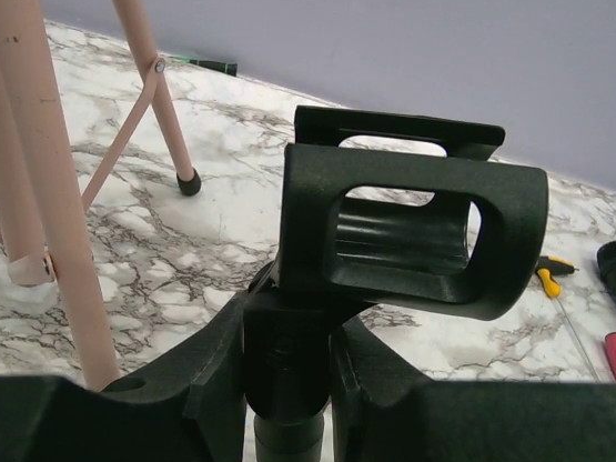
Relative to the camera, point column 334, row 6 is deeper than point column 268, row 373 by 41.3 cm.
Seen from the camera, point column 115, row 312 lies at a depth of 29.4 cm.
Along the camera's viewing axis, point column 518, row 179 is 8.1 cm out.
